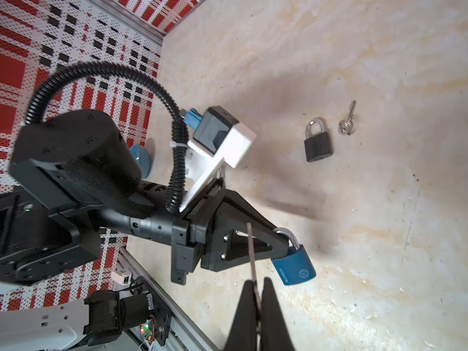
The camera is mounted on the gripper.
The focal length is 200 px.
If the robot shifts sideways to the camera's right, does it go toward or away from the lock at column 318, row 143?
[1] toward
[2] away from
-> 1
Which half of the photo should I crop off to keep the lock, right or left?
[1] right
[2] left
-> 2
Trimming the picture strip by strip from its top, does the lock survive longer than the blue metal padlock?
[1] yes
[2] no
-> 2
